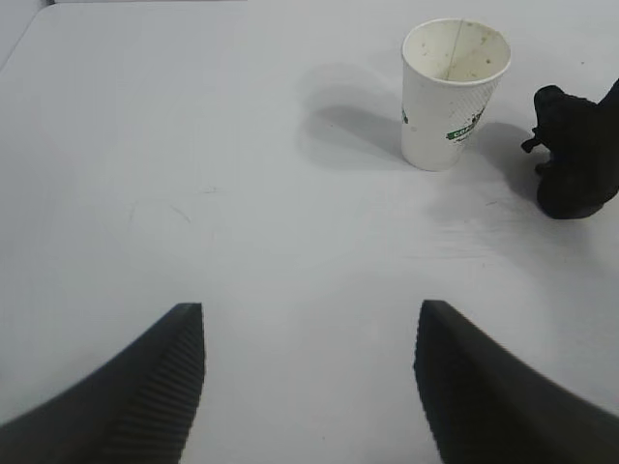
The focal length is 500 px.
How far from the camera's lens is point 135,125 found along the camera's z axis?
1.742ft

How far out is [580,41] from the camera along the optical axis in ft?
1.987

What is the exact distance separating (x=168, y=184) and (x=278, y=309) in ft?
0.572

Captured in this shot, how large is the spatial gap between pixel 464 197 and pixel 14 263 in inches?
15.84

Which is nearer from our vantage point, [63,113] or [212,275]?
[212,275]

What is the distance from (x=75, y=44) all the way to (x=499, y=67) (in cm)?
50.3

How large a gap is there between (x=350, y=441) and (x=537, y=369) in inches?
5.79

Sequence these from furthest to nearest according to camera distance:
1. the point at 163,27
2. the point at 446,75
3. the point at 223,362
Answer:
the point at 163,27 > the point at 446,75 > the point at 223,362

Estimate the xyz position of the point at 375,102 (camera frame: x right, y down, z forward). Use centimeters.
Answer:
(6.6, -12.7, 54.8)

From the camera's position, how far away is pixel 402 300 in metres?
0.404

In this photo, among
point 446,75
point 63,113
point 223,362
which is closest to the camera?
point 223,362

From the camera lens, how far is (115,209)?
1.523 feet

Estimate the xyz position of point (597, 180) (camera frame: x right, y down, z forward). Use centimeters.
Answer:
(22.4, -3.1, 39.9)

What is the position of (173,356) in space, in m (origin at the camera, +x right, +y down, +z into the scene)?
(-0.028, 0.027, 0.098)

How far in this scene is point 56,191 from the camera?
478mm

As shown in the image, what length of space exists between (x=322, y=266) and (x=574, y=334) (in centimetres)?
20.3

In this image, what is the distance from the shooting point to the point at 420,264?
42.4cm

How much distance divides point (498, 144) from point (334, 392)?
30.2 centimetres

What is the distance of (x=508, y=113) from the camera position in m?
0.534

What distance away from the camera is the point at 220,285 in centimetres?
41.5

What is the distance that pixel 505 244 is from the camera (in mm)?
435

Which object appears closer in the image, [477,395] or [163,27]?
[477,395]
